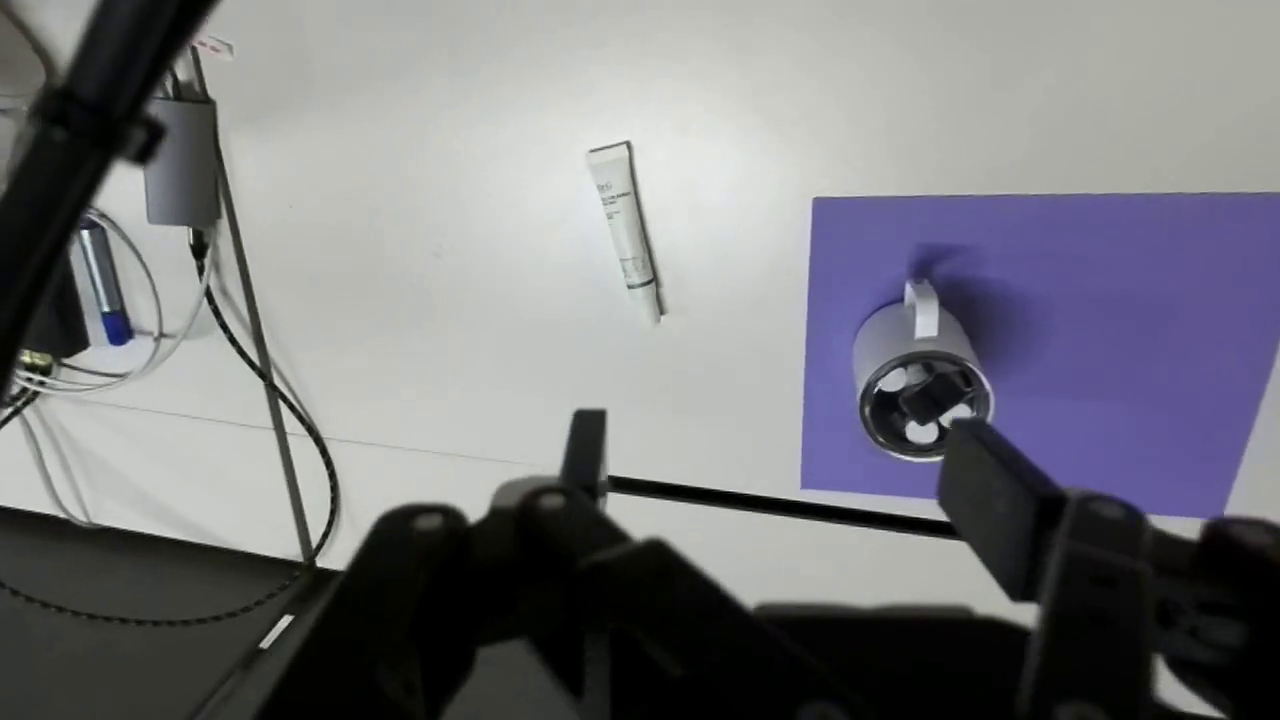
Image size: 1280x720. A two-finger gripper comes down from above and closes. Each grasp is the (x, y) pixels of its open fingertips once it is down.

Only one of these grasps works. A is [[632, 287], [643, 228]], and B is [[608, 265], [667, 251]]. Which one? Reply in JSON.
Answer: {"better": "B", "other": "too_narrow"}

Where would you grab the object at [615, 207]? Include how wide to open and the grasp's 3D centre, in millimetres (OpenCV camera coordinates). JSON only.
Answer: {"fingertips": [[609, 255], [659, 241]], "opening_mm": 43, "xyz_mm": [-8, -92, 585]}

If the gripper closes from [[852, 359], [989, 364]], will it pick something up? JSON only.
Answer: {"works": true}

